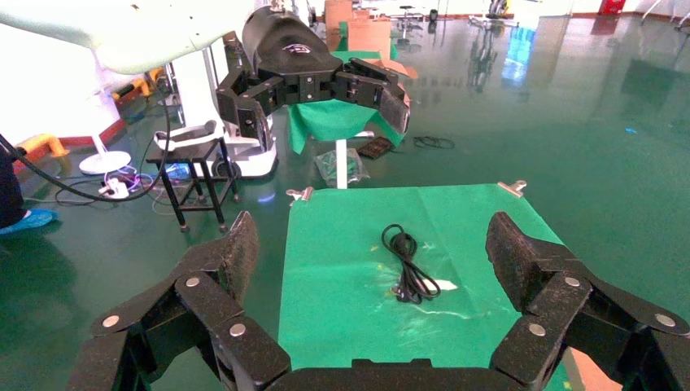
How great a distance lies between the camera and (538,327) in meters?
0.081

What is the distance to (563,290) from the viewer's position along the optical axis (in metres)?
0.093

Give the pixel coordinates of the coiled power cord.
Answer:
(408, 265)

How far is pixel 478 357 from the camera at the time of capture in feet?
2.118

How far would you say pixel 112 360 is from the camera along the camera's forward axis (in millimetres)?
75

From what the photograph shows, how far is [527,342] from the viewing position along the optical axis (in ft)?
0.252
